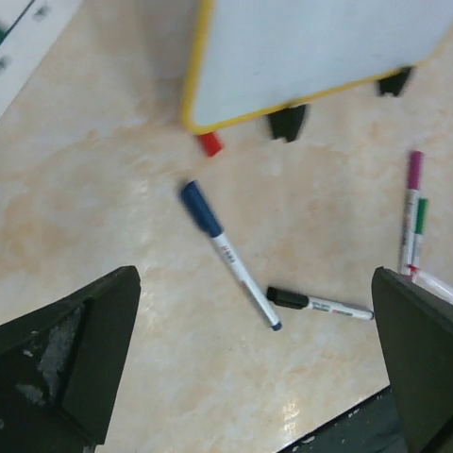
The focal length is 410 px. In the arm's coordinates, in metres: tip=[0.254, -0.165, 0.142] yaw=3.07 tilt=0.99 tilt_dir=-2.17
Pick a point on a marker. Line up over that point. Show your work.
Marker: pixel (193, 200)
Spot straight below the gripper: (121, 245)
Error right in the picture: about 0.047 m
Error up in the picture: about 0.028 m
Picture right, in the arm's axes = (cos(yaw), sin(yaw)) = (cos(3.07), sin(3.07)) = (-0.997, 0.072)
Picture up, in the arm's axes = (-sin(yaw), cos(yaw)) = (-0.072, -0.997)
Move = error right * picture right + error up * picture up = 0.047 * (-0.997, 0.072) + 0.028 * (-0.072, -0.997) = (-0.049, -0.025) m
New position = tip + move = (0.254, -0.165) + (-0.049, -0.025) = (0.205, -0.190) m
Distance to move = sqrt((-0.049)^2 + (-0.025)^2) = 0.055 m
Lined up before moving (within 0.02 m)? 0.055 >= 0.02, so no
